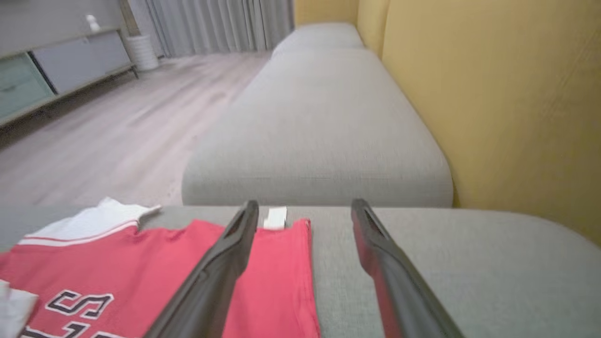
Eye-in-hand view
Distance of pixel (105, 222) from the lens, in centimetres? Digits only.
32.1
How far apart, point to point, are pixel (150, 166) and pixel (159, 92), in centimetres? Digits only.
127.4
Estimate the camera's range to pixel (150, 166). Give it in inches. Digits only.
43.9
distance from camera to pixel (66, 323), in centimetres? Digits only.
20.6
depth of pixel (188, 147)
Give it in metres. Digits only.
1.233
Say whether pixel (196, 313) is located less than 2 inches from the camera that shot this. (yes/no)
no
